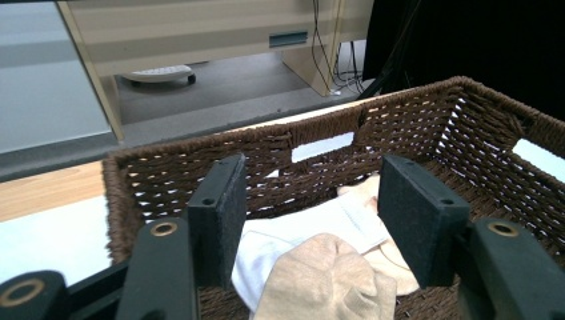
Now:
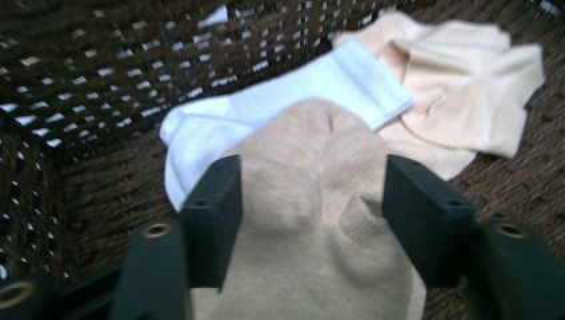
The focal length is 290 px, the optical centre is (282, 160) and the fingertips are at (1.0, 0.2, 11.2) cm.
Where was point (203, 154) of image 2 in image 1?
[257, 256]
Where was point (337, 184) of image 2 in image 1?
[342, 282]
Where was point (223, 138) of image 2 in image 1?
[269, 248]
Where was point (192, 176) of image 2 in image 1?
[250, 270]
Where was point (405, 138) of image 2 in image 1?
[382, 260]
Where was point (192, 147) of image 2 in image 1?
[251, 252]
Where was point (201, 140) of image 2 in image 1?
[257, 248]
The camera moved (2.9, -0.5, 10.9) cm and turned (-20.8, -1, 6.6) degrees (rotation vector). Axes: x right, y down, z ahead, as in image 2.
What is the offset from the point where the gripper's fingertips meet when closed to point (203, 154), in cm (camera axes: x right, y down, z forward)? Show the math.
Match in image 1: (257, 256)
Lens distortion: small
Without the rotation = (257, 256) rotated by (20.8, 1, -6.6) degrees = (268, 149)
Parallax in x = 268 − 203 = 65 px
Pixels from centre = 268 − 282 = -14 px
Depth = (focal length × move right − pixels from centre × move ahead) ÷ parallax = (290 × 2.9 − (-14) × 10.9) ÷ 65 = (841 − (-152.6)) ÷ 65 = 993.6 ÷ 65 = 15.3 cm
Right of the camera = (x − centre x) × depth ÷ focal length = (203 − 282) × 15.3 ÷ 290 = -4.2 cm
Down from the camera = (y − centre y) × depth ÷ focal length = (154 − 160) × 15.3 ÷ 290 = -0.3 cm
Offset = (right, down, depth) − fingertips = (-4.2, -0.3, 15.3) − (1.0, 0.2, 11.2) = (-5.2, -0.5, 4.1) cm
If I closed now, would that point be between the fingertips? no
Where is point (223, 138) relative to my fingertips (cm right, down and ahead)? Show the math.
Match in image 1: (269, 248)
Lens distortion: small
Without the rotation = (269, 248) rotated by (20.8, 1, -6.6) degrees = (278, 141)
Parallax in x = 278 − 223 = 55 px
Pixels from centre = 278 − 282 = -4 px
Depth = (focal length × move right − pixels from centre × move ahead) ÷ parallax = (290 × 2.9 − (-4) × 10.9) ÷ 55 = (841 − (-43.6)) ÷ 55 = 884.6 ÷ 55 = 16.1 cm
Right of the camera = (x − centre x) × depth ÷ focal length = (223 − 282) × 16.1 ÷ 290 = -3.3 cm
Down from the camera = (y − centre y) × depth ÷ focal length = (138 − 160) × 16.1 ÷ 290 = -1.2 cm
Offset = (right, down, depth) − fingertips = (-3.3, -1.2, 16.1) − (1.0, 0.2, 11.2) = (-4.3, -1.4, 4.9) cm
If I closed now, would that point be between the fingertips? no
